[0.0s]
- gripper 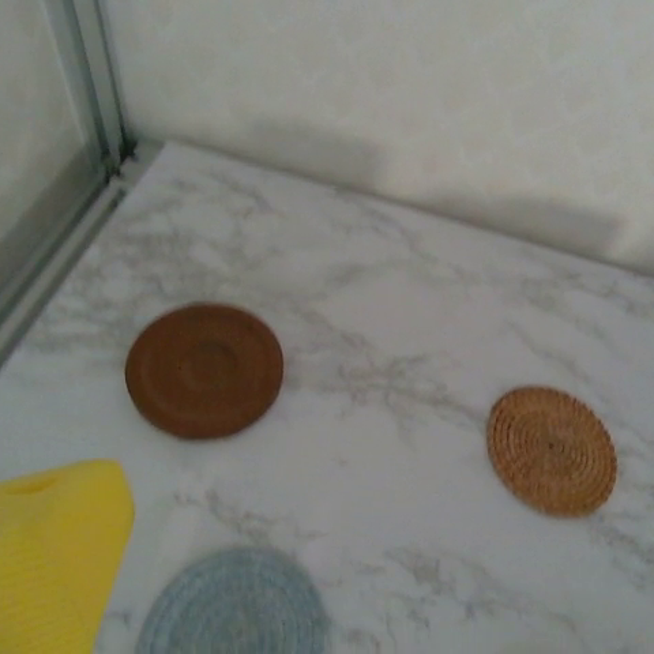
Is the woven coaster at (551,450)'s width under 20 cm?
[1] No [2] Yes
[2]
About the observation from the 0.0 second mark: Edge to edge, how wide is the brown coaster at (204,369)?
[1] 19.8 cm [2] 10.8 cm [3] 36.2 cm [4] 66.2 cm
[2]
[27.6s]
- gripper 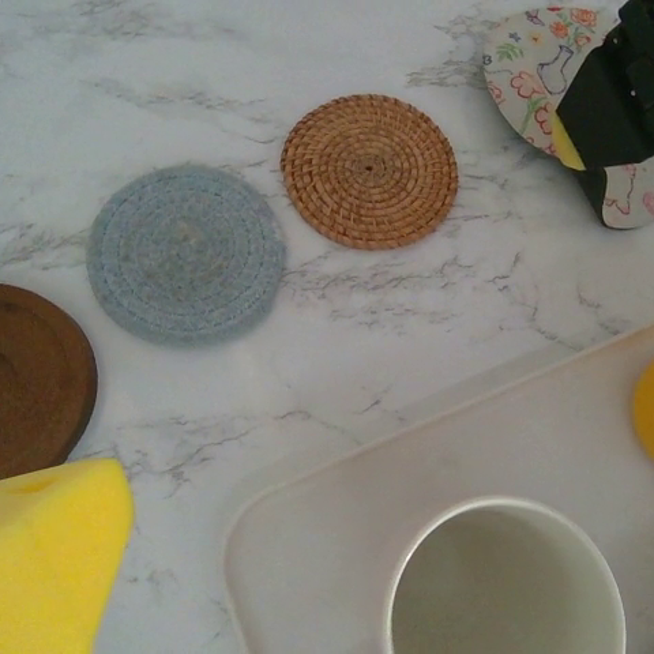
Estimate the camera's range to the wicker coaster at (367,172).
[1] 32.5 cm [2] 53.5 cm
[1]
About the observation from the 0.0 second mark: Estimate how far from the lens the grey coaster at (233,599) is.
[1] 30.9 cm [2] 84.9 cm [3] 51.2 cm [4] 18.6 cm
[1]
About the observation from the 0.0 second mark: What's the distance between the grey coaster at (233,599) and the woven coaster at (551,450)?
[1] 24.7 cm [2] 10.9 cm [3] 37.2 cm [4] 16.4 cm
[1]
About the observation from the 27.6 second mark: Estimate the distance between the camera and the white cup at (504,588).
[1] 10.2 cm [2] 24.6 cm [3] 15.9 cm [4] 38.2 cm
[2]
